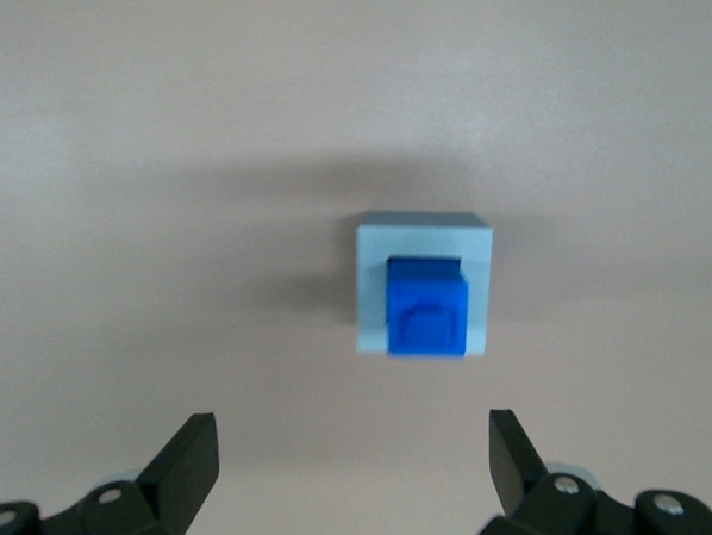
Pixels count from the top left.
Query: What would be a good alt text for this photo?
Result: Two black gripper fingers in front of a dark blue block and a light blue square object on a plain pale surface.
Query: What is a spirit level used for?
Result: It is used to check whether a surface is perfectly horizontal or vertical.
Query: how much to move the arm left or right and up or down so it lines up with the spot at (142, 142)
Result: Translate 19 centimeters left and 11 centimeters up.
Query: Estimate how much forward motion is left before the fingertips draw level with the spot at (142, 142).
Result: I'd say 24 centimeters.
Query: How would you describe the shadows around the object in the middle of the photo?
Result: They are soft and blurry, spreading out to the left and right.
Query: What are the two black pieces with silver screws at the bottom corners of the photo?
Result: Gripper fingers
